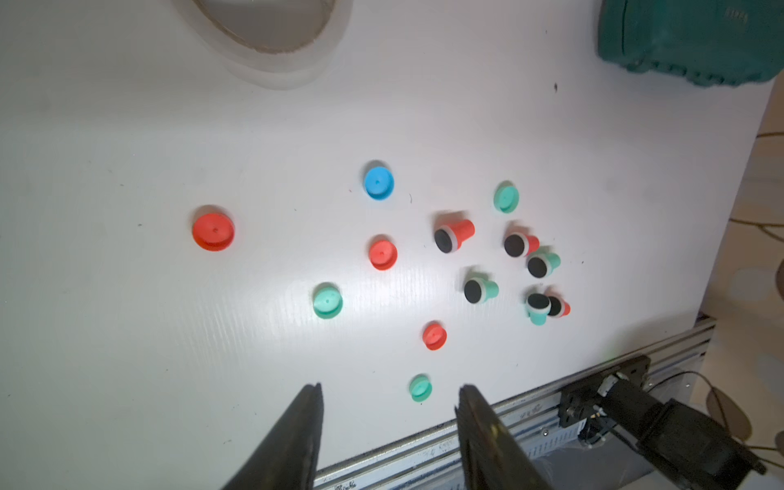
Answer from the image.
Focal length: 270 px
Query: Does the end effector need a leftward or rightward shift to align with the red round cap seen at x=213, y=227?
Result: Left.
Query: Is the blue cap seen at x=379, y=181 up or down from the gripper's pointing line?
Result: Up.
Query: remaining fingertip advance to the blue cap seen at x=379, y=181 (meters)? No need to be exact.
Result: 0.17 m.
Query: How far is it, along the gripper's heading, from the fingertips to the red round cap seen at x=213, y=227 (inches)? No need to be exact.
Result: 5 in.
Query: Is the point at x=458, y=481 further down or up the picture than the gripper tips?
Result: Down.
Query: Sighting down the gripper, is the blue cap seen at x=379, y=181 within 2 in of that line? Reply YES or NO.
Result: YES.
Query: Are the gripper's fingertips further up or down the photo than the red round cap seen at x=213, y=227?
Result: Down.
